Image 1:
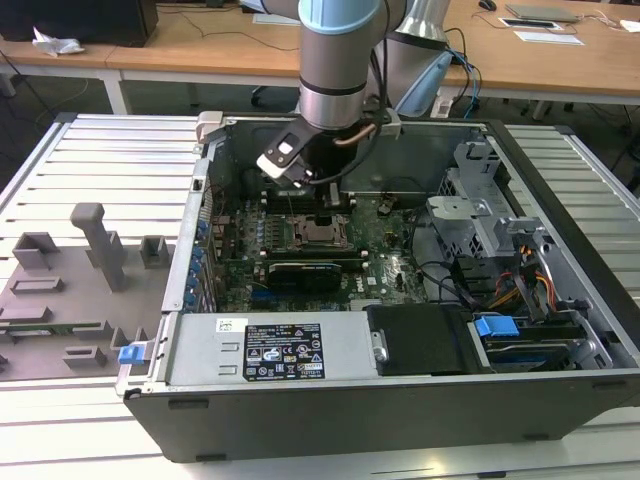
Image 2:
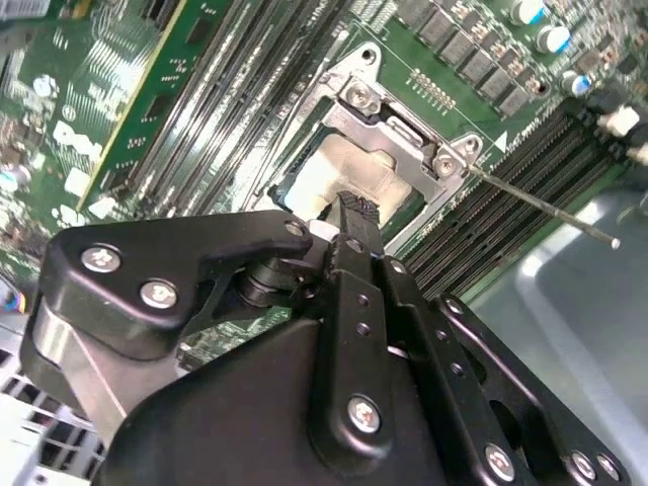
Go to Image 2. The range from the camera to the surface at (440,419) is 7.4cm.
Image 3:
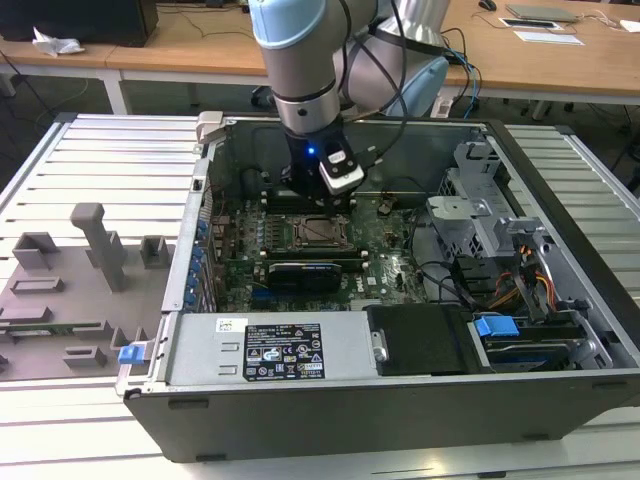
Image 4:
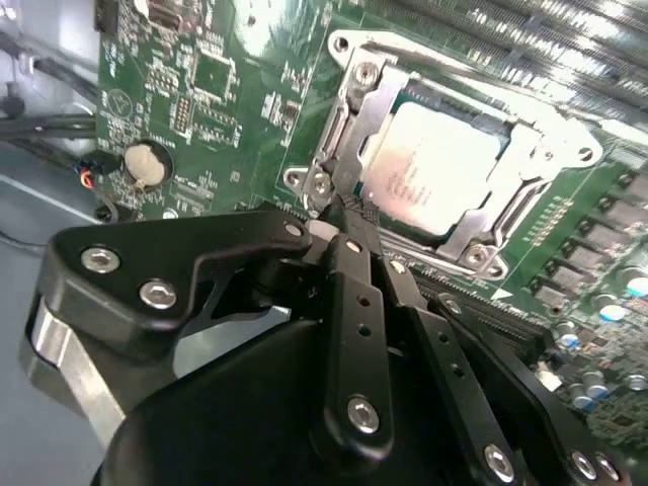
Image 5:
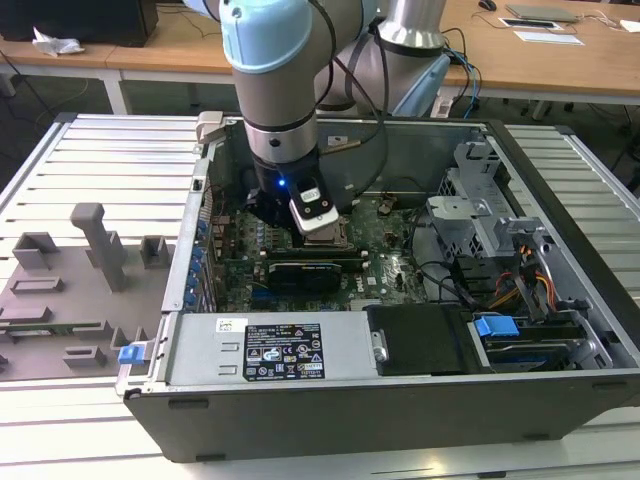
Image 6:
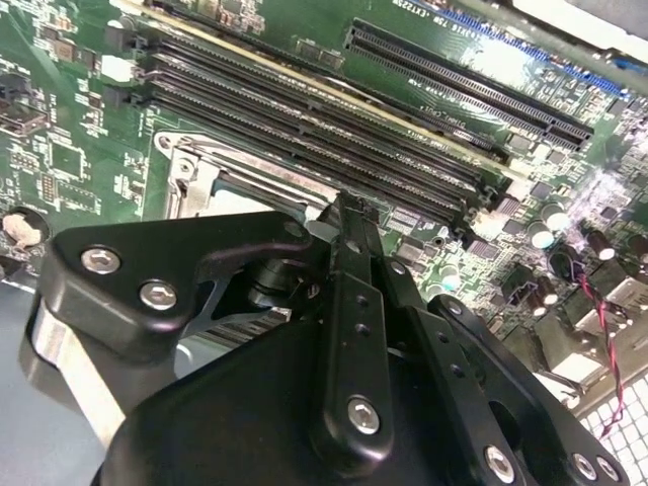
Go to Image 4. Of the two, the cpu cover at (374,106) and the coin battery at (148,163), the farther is the coin battery.
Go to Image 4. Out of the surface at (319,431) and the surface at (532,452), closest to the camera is the surface at (319,431).
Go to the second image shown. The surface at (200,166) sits 16.9cm from the camera.
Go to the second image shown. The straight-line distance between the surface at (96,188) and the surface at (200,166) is 4.1cm.
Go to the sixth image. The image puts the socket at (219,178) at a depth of 17.3cm.
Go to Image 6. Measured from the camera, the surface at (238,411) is 6.1cm away.
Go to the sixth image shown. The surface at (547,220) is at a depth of 15.6cm.
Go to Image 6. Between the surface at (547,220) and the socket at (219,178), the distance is 13.4cm.
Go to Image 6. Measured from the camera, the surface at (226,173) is 17.2cm away.
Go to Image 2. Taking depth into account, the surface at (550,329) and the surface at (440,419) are 11.9cm apart.
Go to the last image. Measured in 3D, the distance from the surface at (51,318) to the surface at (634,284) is 19.2cm.
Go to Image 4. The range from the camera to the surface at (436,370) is 8.2cm.
